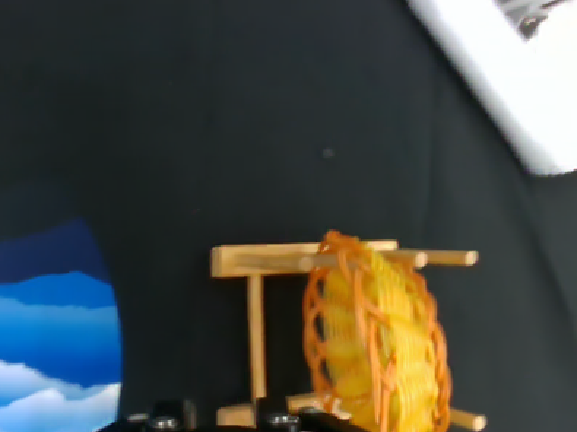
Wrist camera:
the surface at (379,374) distance from lens: 31 cm
the rack at (256,261) range from camera: 46 cm
nearer the camera, the dish at (374,333) or the surface at (516,85): The dish at (374,333)
spatial distance the rack at (256,261) to the surface at (440,280): 20 cm
